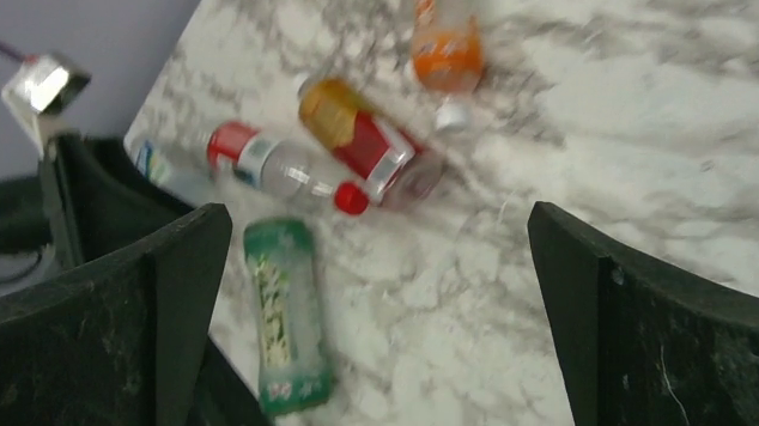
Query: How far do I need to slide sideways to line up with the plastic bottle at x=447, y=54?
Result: Right: 4.9 cm.
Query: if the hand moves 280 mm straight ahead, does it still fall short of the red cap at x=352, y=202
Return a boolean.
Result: False
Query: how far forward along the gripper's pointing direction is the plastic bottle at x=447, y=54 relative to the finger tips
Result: 25.6 cm.
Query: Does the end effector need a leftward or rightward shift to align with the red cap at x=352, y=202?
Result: Left.
